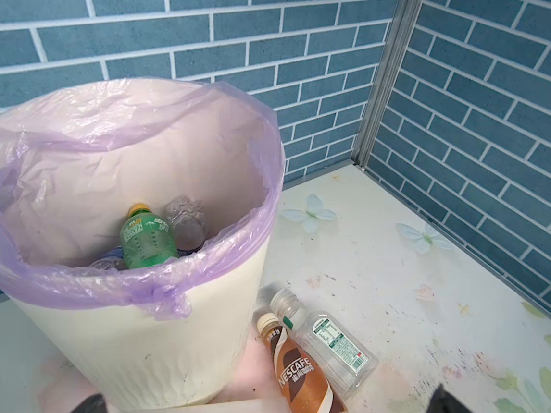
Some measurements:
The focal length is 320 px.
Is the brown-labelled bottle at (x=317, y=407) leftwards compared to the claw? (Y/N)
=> N
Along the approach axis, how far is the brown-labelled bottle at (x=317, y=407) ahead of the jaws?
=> Approx. 18.2cm
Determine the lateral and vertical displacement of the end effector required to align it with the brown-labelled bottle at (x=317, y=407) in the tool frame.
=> Right 6.4cm, down 26.3cm
